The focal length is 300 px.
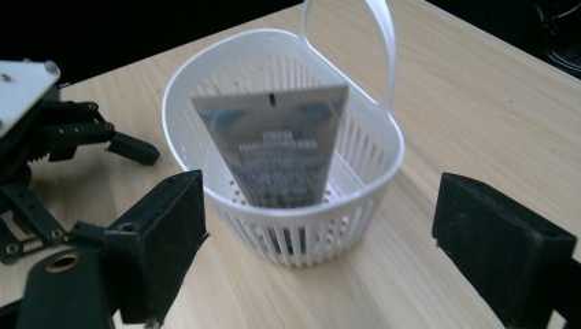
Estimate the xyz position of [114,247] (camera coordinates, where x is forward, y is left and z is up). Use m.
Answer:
(0.061, 0.036, -0.017)

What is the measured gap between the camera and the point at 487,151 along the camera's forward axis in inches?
10.76

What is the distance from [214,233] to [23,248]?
0.12 metres

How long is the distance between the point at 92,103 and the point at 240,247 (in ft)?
0.59

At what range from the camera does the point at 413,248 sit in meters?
0.23

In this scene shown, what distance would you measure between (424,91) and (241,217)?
0.27 m

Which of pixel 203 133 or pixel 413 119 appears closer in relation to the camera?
pixel 203 133

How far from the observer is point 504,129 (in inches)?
11.30

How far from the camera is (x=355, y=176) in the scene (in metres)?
0.23

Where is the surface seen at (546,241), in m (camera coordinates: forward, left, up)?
(0.061, -0.053, -0.016)

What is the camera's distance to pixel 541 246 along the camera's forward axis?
6.2 centimetres

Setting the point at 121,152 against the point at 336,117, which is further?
the point at 121,152

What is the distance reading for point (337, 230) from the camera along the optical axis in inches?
6.80

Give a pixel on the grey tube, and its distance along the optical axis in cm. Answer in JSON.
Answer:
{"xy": [277, 147], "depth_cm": 13.7}

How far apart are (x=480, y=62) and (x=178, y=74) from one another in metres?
0.34

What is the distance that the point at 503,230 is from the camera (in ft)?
0.23

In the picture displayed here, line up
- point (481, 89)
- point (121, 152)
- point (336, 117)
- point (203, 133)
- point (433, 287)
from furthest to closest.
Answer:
1. point (481, 89)
2. point (121, 152)
3. point (203, 133)
4. point (433, 287)
5. point (336, 117)

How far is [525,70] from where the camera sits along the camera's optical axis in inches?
13.22
